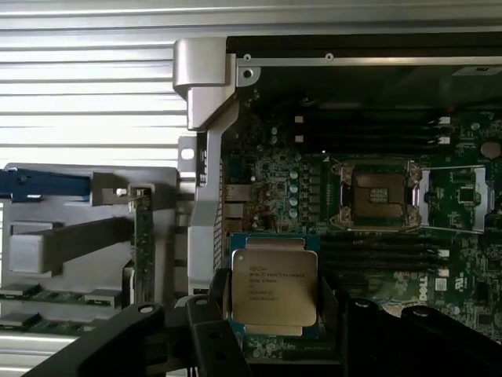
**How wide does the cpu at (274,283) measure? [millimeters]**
38

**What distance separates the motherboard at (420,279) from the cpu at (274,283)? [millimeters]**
266

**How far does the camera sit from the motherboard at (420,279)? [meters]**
0.331

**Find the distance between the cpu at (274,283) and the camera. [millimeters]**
137

